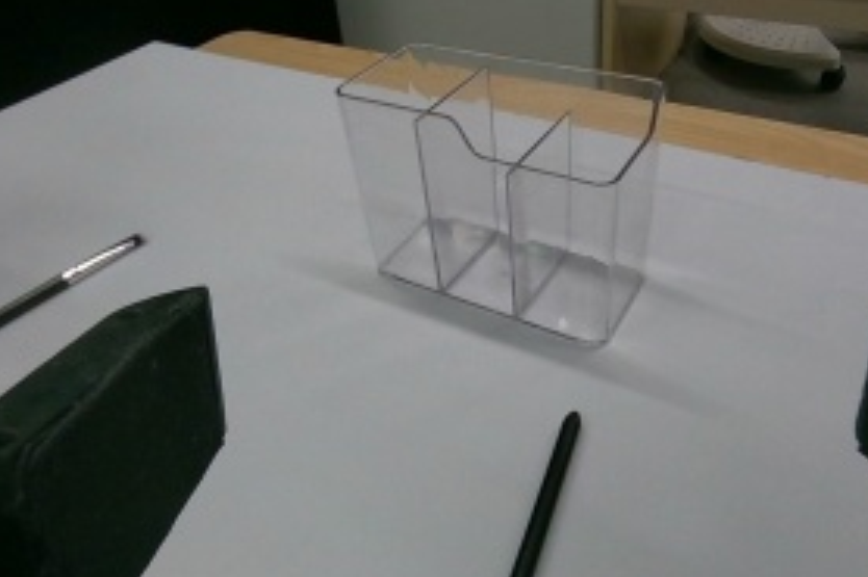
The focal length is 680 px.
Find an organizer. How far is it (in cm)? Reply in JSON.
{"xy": [451, 129], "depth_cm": 26.3}
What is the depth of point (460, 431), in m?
0.269
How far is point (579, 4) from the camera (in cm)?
148.5
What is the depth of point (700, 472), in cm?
24.6
